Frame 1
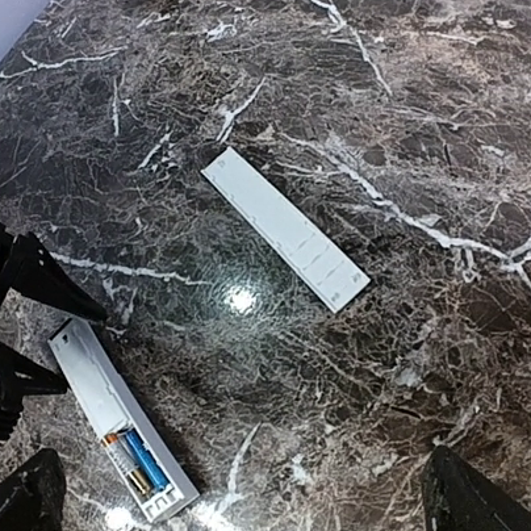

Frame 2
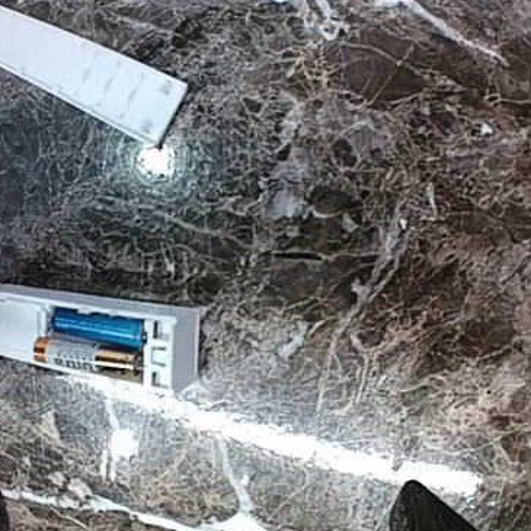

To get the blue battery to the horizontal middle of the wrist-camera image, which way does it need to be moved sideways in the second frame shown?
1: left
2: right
2
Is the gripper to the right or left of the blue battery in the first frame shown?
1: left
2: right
2
